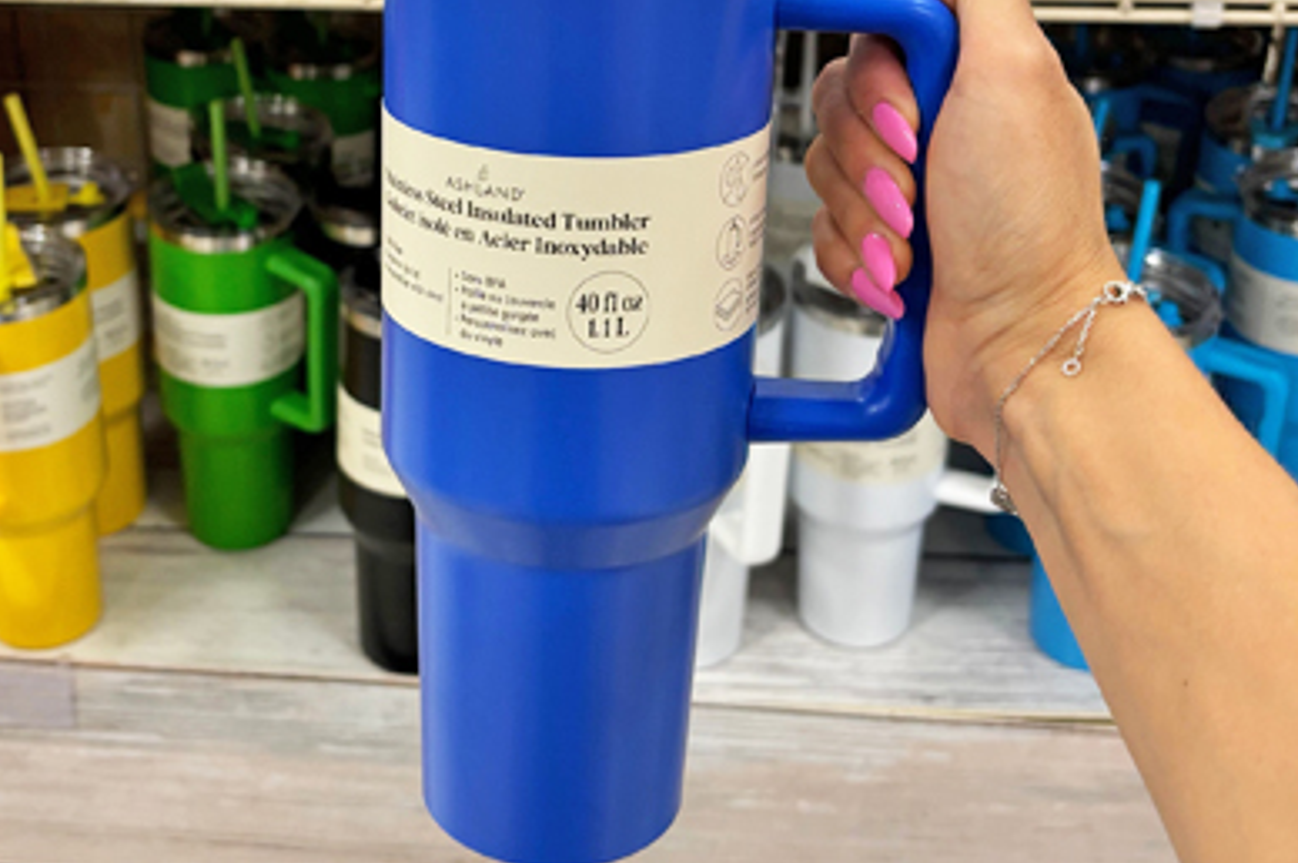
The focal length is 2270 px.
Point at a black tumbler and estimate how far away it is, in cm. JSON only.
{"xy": [373, 480], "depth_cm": 112.1}
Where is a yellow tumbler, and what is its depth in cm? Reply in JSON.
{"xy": [15, 426], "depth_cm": 110.2}
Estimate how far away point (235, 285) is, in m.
1.156
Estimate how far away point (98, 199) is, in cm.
117.2
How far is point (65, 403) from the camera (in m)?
1.111
